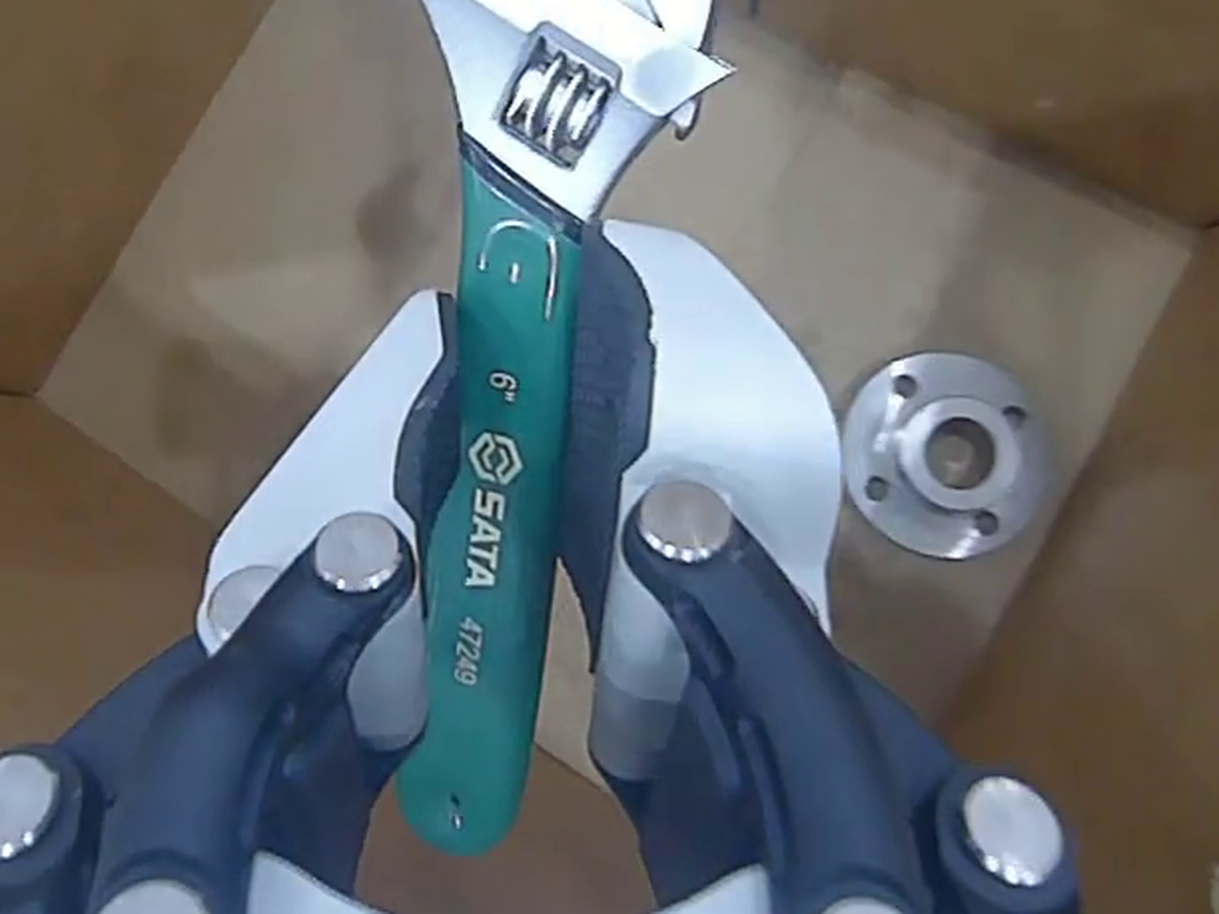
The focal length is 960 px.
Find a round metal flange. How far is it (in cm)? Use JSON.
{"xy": [944, 444], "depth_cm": 26.1}
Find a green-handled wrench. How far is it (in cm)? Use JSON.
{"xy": [563, 70], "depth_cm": 11.4}
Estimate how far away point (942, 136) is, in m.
0.279
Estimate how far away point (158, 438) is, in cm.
31.4
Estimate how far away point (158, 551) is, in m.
0.269
